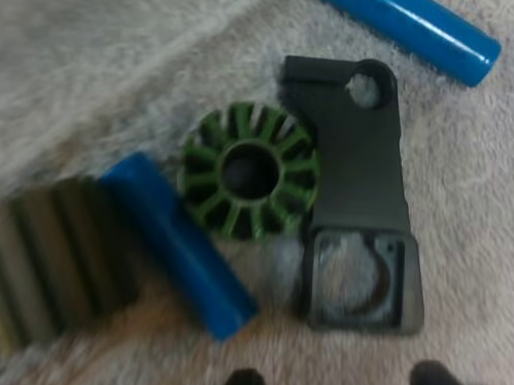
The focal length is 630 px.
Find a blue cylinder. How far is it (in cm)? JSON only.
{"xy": [181, 245], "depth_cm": 18.8}
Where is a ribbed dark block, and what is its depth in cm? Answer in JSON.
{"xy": [46, 259], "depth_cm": 16.7}
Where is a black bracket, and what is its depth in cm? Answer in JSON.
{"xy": [354, 199], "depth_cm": 19.8}
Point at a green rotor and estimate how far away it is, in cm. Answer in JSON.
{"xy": [250, 174], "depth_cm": 17.5}
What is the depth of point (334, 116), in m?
0.200
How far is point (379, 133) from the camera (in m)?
0.202
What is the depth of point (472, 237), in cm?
21.9
